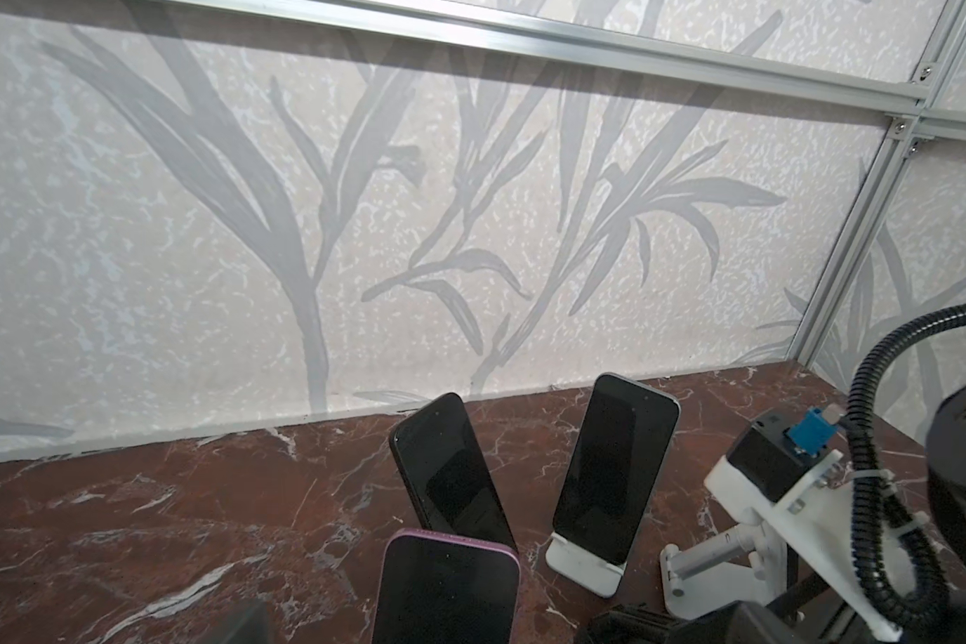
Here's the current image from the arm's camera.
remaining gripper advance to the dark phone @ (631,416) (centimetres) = 26.0
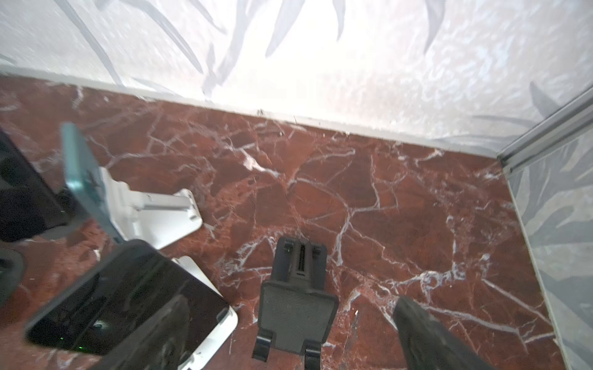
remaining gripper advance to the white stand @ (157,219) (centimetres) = 18.2
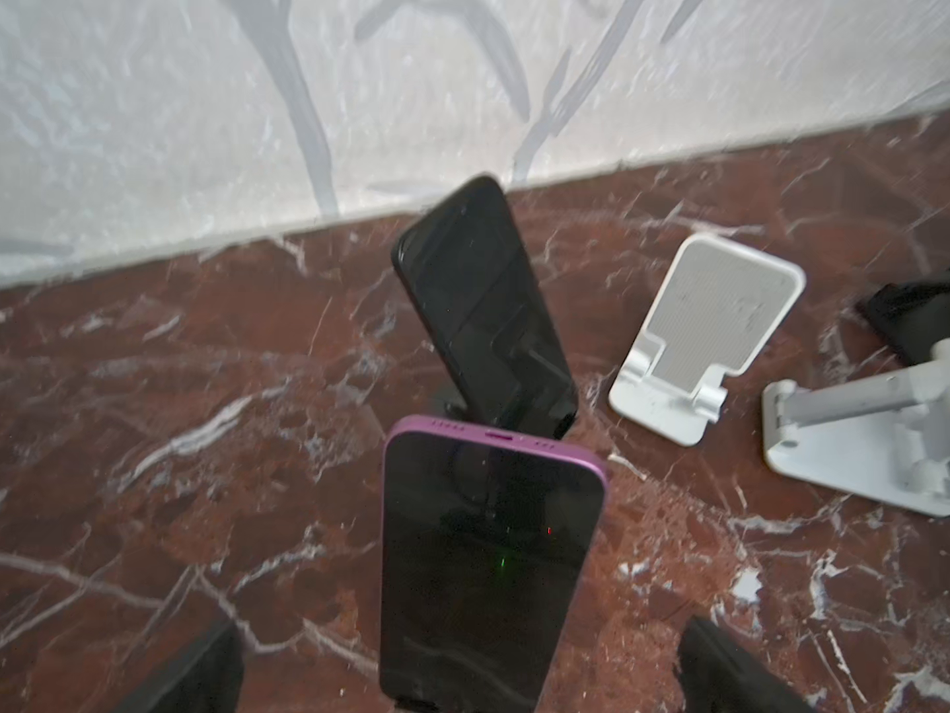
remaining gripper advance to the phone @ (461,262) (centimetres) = 14.9
